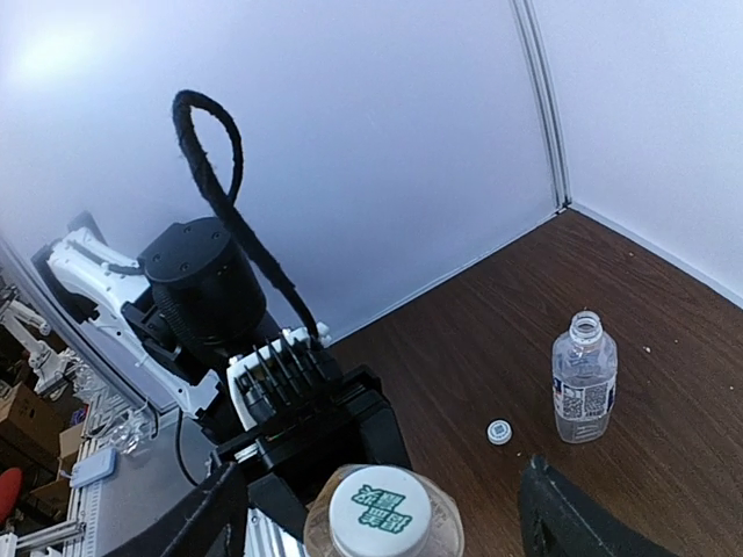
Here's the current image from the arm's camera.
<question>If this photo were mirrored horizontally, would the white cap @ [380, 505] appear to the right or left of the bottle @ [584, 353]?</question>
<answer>right</answer>
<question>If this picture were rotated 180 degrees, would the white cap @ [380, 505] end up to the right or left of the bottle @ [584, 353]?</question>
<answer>right</answer>
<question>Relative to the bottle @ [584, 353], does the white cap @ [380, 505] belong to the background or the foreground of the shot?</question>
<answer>the foreground</answer>
